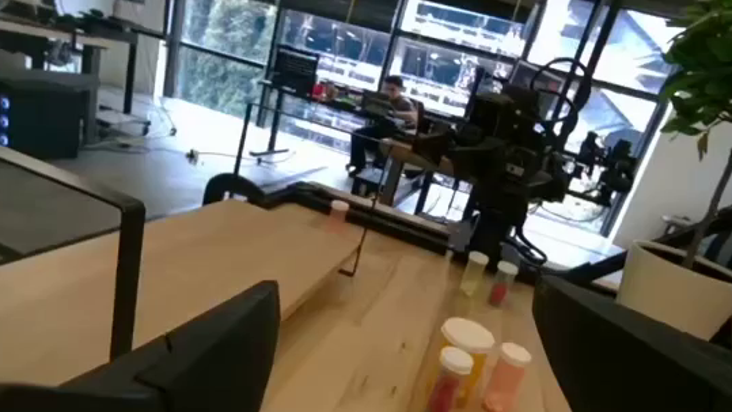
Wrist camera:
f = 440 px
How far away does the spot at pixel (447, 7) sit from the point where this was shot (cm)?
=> Approx. 359.4 cm
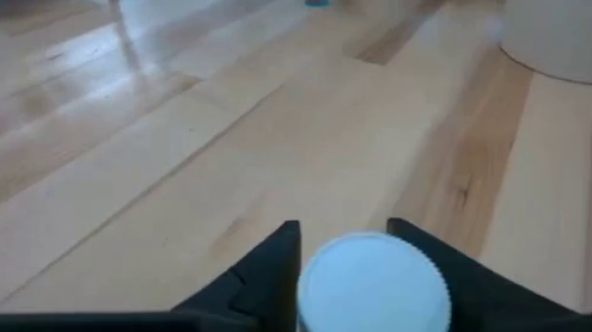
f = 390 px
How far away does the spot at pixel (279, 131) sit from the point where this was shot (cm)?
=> Approx. 20.4 cm
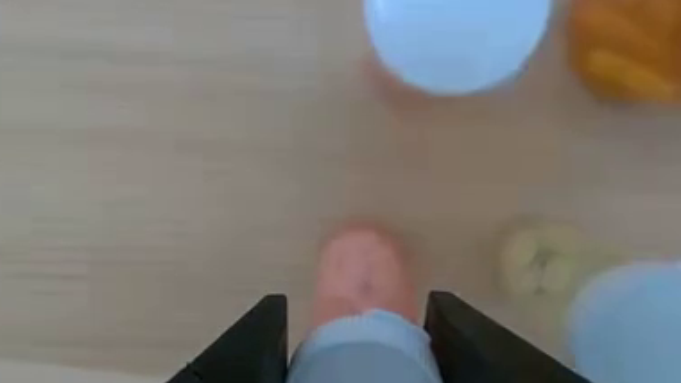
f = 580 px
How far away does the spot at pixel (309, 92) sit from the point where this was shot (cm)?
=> Approx. 16.0 cm
